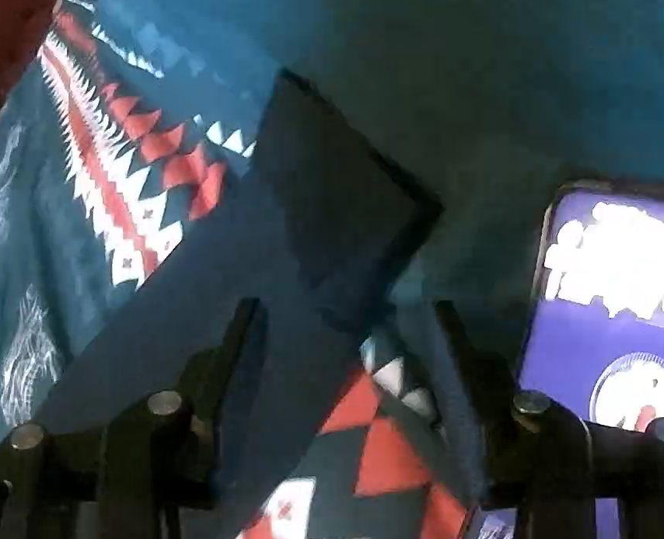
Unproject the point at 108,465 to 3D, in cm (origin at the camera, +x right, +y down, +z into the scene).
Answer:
(-3.4, 3.2, 6.5)

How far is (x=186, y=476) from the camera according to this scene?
69 mm

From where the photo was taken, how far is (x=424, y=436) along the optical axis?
0.147m

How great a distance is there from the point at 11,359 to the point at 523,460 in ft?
1.573

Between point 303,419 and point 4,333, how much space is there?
429mm

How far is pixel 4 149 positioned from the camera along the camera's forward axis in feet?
2.444

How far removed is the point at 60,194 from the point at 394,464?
1.270 ft

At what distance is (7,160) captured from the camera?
676 mm

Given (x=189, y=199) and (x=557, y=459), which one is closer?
(x=557, y=459)

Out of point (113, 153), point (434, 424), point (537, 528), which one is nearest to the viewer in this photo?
point (537, 528)

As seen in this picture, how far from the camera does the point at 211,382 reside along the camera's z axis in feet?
0.292

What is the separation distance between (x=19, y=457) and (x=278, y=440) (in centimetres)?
12.3

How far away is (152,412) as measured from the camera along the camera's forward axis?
0.079m

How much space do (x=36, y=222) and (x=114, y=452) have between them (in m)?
0.451

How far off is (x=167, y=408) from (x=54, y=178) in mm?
435

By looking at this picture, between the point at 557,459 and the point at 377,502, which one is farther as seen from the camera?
the point at 377,502

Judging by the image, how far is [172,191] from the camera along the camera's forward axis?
0.892ft

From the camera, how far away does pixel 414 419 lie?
151mm

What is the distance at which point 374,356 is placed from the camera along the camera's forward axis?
6.59 inches

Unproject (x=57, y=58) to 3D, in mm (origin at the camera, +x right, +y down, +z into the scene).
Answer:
(-460, -325, 639)

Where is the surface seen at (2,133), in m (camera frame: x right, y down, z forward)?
(-0.704, -0.254, 0.814)

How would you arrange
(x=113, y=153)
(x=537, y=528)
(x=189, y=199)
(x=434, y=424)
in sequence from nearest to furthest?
(x=537, y=528)
(x=434, y=424)
(x=189, y=199)
(x=113, y=153)
